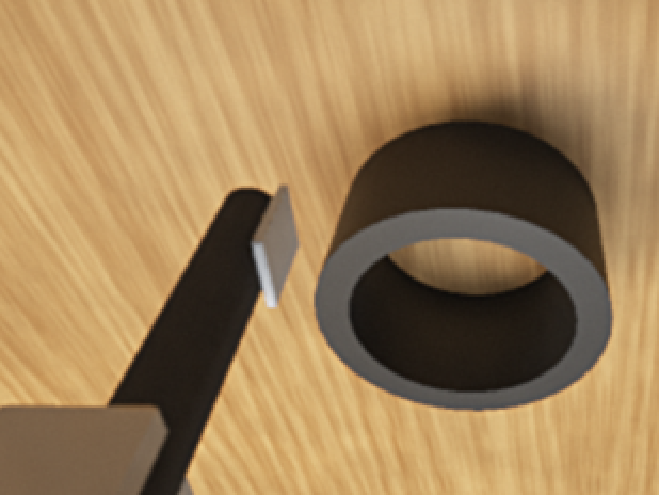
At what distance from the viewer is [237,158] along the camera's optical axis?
250mm

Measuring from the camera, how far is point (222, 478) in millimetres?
424

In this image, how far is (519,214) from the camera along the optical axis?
0.180 meters

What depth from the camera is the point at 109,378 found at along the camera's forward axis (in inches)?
14.61

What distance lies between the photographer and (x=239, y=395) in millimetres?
360

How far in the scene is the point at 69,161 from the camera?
270mm

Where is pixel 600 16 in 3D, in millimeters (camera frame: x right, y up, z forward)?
(82, 70, 177)

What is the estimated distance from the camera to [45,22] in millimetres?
229

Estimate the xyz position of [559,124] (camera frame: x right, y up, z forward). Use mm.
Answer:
(78, 42, 206)

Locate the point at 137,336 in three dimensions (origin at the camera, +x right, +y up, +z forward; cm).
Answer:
(-8.7, -3.9, 34.1)

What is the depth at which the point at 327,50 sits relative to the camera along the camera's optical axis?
20.9 centimetres

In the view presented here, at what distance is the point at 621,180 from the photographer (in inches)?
8.47
